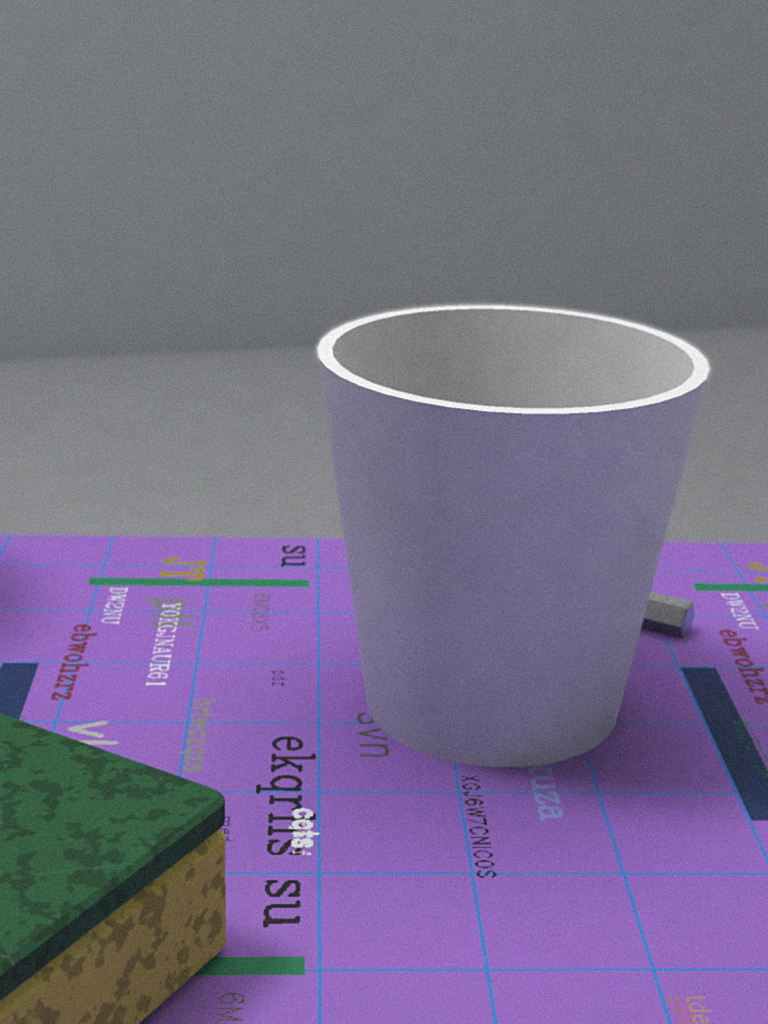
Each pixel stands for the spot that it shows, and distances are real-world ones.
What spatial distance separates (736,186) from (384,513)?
3.026 m

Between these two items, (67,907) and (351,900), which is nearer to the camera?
(67,907)

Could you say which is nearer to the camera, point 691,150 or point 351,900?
point 351,900

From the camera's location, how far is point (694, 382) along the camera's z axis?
31.4cm

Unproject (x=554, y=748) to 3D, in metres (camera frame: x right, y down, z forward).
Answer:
(0.035, 0.049, 0.334)

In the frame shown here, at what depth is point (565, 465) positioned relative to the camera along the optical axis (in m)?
0.299

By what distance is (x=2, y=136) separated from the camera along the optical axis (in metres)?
2.794

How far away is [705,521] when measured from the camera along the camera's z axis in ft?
7.501

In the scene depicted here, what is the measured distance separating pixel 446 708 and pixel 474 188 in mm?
2802

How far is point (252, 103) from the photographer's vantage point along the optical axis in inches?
113.56

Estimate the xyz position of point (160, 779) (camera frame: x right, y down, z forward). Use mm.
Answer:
(-37, 44, 267)

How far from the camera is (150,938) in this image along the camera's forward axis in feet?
0.824

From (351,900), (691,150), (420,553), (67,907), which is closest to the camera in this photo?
(67,907)

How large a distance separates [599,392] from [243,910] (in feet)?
0.471

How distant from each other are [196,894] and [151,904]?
0.013 meters

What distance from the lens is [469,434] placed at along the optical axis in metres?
0.297

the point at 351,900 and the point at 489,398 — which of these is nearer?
the point at 351,900

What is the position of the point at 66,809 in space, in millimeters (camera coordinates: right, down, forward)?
(-51, 48, 257)

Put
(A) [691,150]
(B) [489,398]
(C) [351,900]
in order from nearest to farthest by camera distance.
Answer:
(C) [351,900] < (B) [489,398] < (A) [691,150]

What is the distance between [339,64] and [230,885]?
9.025ft

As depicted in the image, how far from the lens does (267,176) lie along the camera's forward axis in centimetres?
293.9

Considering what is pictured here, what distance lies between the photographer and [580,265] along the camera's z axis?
10.376 ft

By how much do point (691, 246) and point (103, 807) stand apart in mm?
3079
